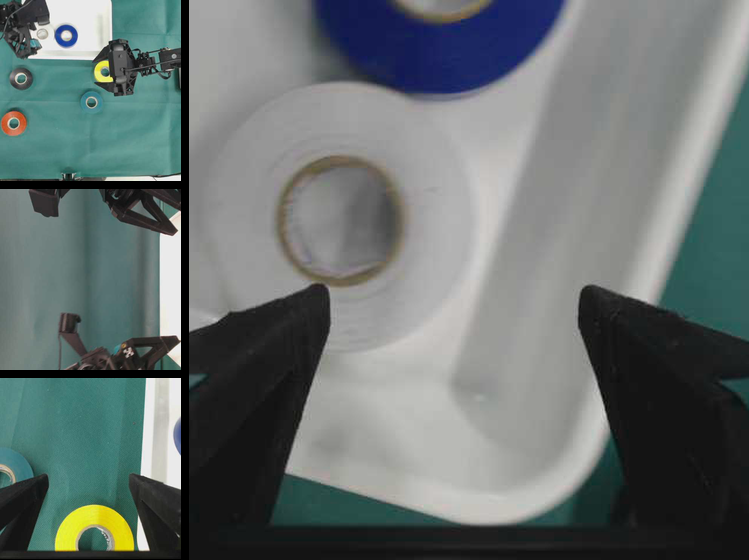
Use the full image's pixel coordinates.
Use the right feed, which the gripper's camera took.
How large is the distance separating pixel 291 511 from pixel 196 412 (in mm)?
141

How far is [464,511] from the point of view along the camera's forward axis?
0.20 m

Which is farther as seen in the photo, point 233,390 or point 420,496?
point 420,496

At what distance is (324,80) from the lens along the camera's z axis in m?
0.22

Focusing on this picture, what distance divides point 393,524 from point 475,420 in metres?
0.05

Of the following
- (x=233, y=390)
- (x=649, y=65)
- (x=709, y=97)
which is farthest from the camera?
(x=649, y=65)

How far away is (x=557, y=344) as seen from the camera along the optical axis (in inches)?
8.53

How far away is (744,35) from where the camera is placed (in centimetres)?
18.7

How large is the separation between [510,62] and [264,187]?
77 millimetres

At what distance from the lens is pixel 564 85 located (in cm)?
22.7

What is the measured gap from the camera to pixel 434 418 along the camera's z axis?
22.6 cm

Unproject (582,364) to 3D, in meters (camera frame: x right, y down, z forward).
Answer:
(0.030, 0.023, 0.201)

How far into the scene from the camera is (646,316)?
133mm

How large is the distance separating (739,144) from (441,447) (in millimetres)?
130

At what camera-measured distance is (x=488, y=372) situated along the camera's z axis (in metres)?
0.24

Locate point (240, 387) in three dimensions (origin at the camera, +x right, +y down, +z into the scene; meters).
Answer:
(-0.037, 0.017, 0.118)

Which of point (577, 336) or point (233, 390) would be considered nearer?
point (233, 390)
